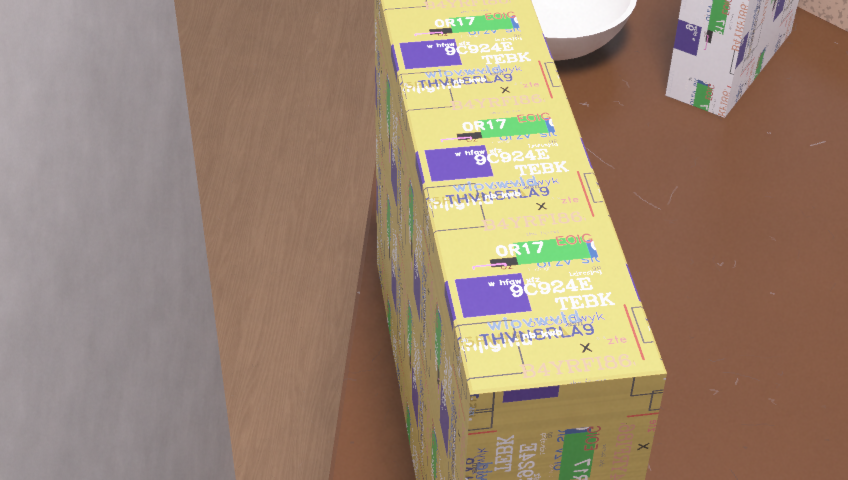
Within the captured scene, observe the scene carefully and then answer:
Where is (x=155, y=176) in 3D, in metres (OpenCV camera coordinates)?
(-0.207, -0.049, 1.076)

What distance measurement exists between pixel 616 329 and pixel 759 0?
1.127ft

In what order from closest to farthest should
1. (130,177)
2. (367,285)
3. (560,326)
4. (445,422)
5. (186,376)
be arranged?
(560,326) < (445,422) < (367,285) < (130,177) < (186,376)

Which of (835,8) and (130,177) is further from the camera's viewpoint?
(130,177)

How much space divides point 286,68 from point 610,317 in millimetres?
1810

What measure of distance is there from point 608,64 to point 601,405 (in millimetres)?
393

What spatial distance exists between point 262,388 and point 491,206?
1.300 metres

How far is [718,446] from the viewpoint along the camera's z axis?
57.0 cm

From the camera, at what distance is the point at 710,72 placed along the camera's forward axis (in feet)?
2.335

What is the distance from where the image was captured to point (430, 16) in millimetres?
509

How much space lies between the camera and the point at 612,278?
0.414 metres

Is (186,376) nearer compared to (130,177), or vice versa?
(130,177)

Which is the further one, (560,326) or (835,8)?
(835,8)

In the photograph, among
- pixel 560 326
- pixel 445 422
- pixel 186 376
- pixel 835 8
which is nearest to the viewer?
pixel 560 326

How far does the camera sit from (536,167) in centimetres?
45.0

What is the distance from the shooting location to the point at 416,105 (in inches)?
18.57

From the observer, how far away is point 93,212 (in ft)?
2.988

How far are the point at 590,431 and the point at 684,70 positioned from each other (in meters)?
0.359

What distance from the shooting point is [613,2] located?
30.27 inches

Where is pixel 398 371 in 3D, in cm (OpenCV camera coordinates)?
(-1.1, 5.5, 58.6)

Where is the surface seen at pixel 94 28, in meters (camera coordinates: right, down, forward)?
(-0.209, -0.134, 0.888)

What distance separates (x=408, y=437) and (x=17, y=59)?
1.076 feet

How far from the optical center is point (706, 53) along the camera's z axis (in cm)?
70.6
